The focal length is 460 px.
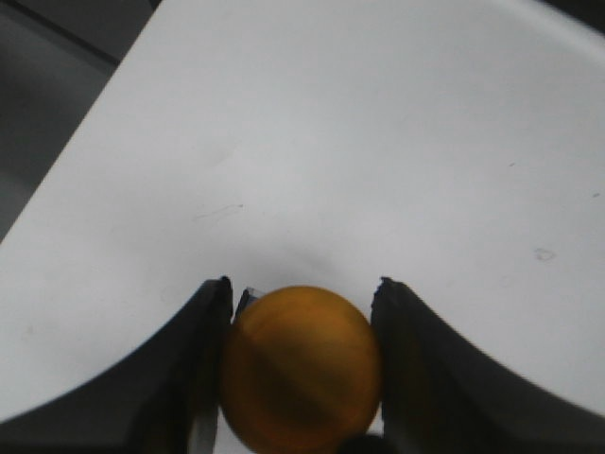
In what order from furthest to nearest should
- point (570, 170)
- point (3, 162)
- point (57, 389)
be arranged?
1. point (3, 162)
2. point (570, 170)
3. point (57, 389)

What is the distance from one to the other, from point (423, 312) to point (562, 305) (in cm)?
15.5

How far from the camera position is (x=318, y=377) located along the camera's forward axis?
108 millimetres

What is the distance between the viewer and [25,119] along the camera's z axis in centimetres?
102.2

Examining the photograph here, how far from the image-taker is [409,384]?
10.0 centimetres

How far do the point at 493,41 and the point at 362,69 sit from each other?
0.07 m

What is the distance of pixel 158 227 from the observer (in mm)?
227

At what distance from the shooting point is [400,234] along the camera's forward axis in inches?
9.05

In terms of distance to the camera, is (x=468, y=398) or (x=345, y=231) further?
(x=345, y=231)

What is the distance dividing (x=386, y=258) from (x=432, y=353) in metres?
0.14

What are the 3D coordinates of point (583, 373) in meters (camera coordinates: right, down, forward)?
(0.133, 0.079, 0.222)

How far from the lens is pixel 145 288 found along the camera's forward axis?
222 millimetres

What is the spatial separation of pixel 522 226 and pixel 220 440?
176 mm

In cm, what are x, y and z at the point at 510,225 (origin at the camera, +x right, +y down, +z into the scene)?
(10.3, 1.0, 23.2)

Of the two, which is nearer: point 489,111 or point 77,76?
point 489,111

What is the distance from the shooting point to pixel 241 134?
0.24 meters

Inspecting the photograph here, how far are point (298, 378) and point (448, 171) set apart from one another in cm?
15.8

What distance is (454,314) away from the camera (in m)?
0.22

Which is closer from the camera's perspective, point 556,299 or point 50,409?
point 50,409

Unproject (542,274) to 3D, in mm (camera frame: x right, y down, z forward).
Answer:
(117, 34, 228)

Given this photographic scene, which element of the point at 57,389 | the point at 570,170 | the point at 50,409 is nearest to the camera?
the point at 50,409

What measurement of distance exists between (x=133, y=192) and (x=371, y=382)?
162 millimetres

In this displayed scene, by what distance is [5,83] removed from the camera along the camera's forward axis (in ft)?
3.40
